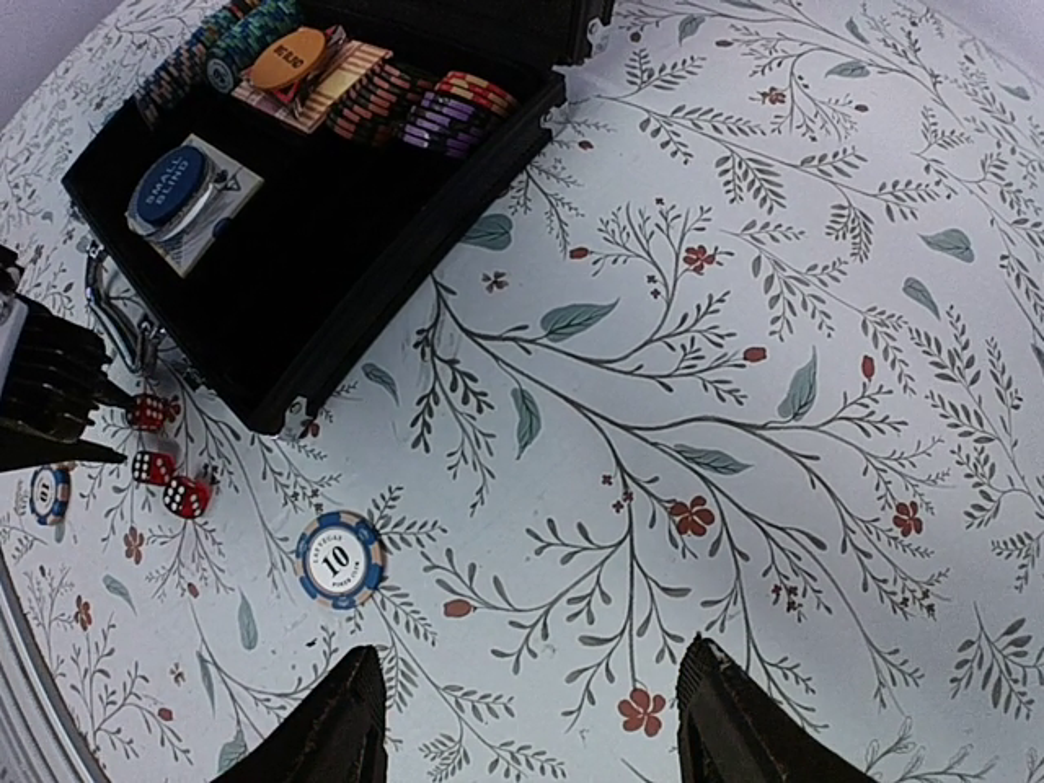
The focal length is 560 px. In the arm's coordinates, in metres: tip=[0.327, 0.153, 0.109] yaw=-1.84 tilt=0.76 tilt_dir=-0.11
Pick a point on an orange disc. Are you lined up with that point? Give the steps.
Orange disc: pixel (291, 57)
Spot straight below the gripper: (573, 615)
Error right in the picture ≈ -0.137 m
Error up in the picture ≈ 0.274 m
Picture right, in the arm's axes = (cos(yaw), sin(yaw)) = (cos(-1.84), sin(-1.84)) = (-0.266, -0.964)
Picture up, in the arm's axes = (-sin(yaw), cos(yaw)) = (0.964, -0.266)
Move = error right × picture right + error up × picture up = -0.137 × (-0.266, -0.964) + 0.274 × (0.964, -0.266) = (0.301, 0.059) m
New position = tip + move = (0.327, 0.153) + (0.301, 0.059) = (0.628, 0.212) m
Distance to move = √(0.301² + 0.059²) = 0.307 m
Lined up (within 0.02 m)? 0.307 ≥ 0.02, so no
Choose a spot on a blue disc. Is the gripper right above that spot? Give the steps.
Blue disc: pixel (168, 186)
Spot straight below the gripper: (573, 615)
Error right in the picture ≈ -0.199 m
Error up in the picture ≈ 0.200 m
Picture right, in the arm's axes = (cos(yaw), sin(yaw)) = (cos(-1.84), sin(-1.84)) = (-0.266, -0.964)
Picture up, in the arm's axes = (-sin(yaw), cos(yaw)) = (0.964, -0.266)
Move = error right × picture right + error up × picture up = -0.199 × (-0.266, -0.964) + 0.200 × (0.964, -0.266) = (0.246, 0.139) m
New position = tip + move = (0.327, 0.153) + (0.246, 0.139) = (0.573, 0.292) m
Distance to move = √(0.246² + 0.139²) = 0.283 m
Lined up (within 0.02 m)? 0.283 ≥ 0.02, so no
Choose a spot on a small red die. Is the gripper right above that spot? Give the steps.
Small red die: pixel (154, 468)
Spot straight below the gripper: (573, 615)
Error right in the picture ≈ -0.194 m
Error up in the picture ≈ 0.055 m
Picture right, in the arm's axes = (cos(yaw), sin(yaw)) = (cos(-1.84), sin(-1.84)) = (-0.266, -0.964)
Picture up, in the arm's axes = (-sin(yaw), cos(yaw)) = (0.964, -0.266)
Move = error right × picture right + error up × picture up = -0.194 × (-0.266, -0.964) + 0.055 × (0.964, -0.266) = (0.105, 0.172) m
New position = tip + move = (0.327, 0.153) + (0.105, 0.172) = (0.432, 0.325) m
Distance to move = √(0.105² + 0.172²) = 0.202 m
Lined up (within 0.02 m)? 0.202 ≥ 0.02, so no
